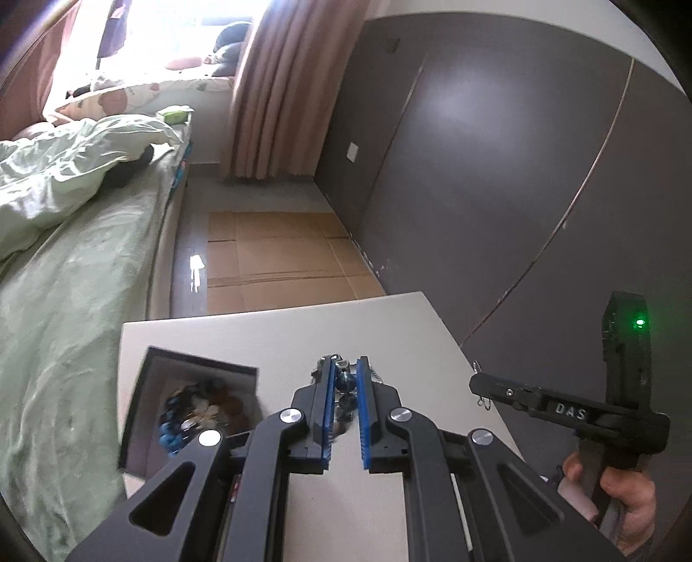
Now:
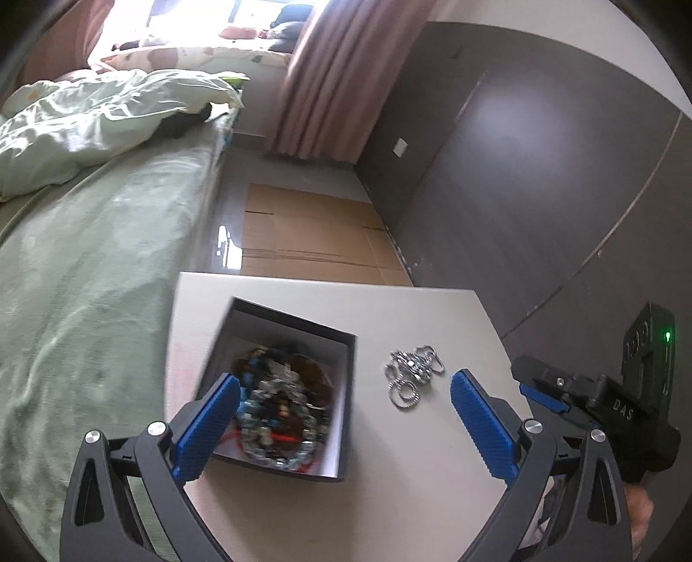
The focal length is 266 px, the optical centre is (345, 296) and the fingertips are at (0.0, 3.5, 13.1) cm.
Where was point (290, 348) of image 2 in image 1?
[208, 385]
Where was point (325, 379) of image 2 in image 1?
[245, 409]
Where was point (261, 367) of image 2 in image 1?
[184, 404]
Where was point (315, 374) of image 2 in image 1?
[237, 405]
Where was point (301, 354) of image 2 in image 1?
[220, 388]
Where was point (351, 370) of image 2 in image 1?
[256, 401]
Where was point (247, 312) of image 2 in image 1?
[167, 358]
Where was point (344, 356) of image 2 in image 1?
[254, 387]
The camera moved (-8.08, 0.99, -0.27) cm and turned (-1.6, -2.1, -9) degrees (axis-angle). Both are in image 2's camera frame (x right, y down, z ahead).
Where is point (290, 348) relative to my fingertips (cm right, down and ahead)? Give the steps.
Match in image 1: (208, 385)
Lens distortion: too large to triangulate
Estimated depth ~ 21.6 cm
Right of the camera ~ -4.6 cm
Down from the camera ~ 4.4 cm
From the fingertips = (right, down, depth) - fingertips = (-4.6, 4.4, 21.6) - (0.0, 3.5, 13.1) = (-4.6, 0.9, 8.5) cm
Between the fingers? no
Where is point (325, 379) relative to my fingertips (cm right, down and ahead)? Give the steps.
Match in image 1: (245, 409)
Lens distortion: too large to triangulate
Estimated depth ~ 23.0 cm
Right of the camera ~ -1.8 cm
Down from the camera ~ 7.5 cm
From the fingertips = (right, down, depth) - fingertips = (-1.8, 7.5, 23.0) - (0.0, 3.5, 13.1) = (-1.8, 4.0, 9.9) cm
Between the fingers? no
